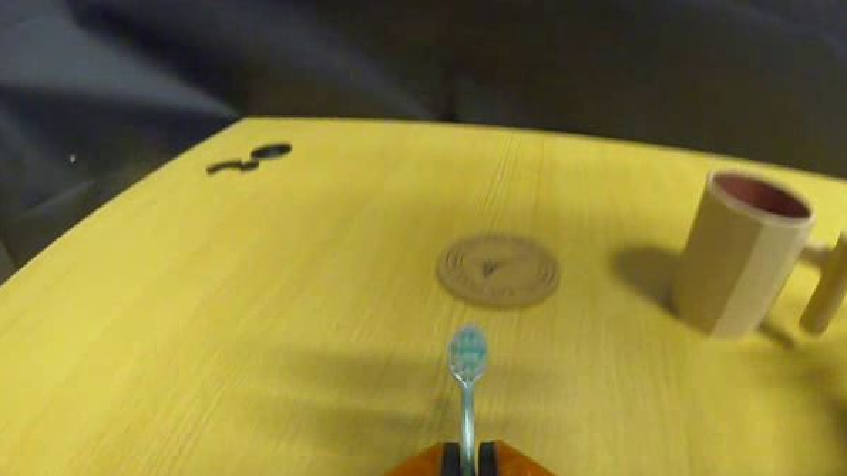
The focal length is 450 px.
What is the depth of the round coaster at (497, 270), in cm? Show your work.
True span: about 9.0 cm
Opposite edges: (437, 270), (558, 270)
Apparent span = 558 - 437 = 121 px
Depth = focal length * true span / apparent span = 450 * 9.0 / 121 = 33.5 cm
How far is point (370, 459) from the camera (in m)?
0.198
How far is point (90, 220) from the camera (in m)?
0.384
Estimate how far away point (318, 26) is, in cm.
48.4
